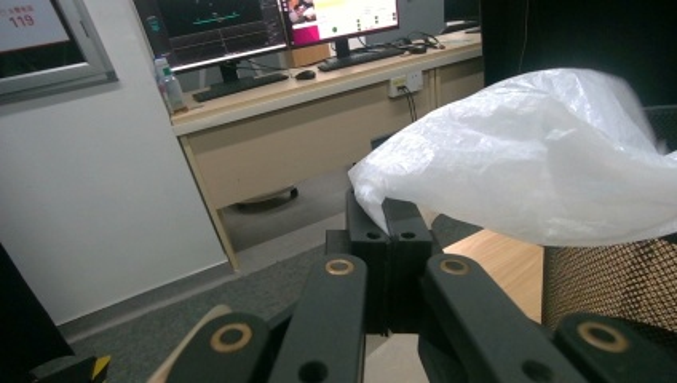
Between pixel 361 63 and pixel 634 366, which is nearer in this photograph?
pixel 634 366

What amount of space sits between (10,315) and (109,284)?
0.372 meters

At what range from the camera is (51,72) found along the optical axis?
42.21 inches

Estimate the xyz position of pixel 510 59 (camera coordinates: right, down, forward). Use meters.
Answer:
(0.695, -0.540, 1.411)

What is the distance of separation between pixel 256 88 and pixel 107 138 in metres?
0.619

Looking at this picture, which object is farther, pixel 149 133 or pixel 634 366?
pixel 149 133

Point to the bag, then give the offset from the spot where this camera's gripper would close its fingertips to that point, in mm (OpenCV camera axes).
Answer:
(527, 158), offset (53, -18, 2)

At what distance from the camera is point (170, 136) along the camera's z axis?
1.276 metres

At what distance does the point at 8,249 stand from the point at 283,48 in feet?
4.438

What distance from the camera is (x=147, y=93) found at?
3.915 ft

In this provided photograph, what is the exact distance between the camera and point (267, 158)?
149.7 centimetres

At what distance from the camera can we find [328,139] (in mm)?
1578

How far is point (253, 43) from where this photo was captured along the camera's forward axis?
1638 mm

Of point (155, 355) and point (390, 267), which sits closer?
point (390, 267)

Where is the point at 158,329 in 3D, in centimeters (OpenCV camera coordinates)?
(-71.4, 54.4, 135.8)

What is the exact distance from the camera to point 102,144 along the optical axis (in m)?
1.194

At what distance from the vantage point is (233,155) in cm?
143.2

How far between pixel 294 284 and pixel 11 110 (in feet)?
3.654
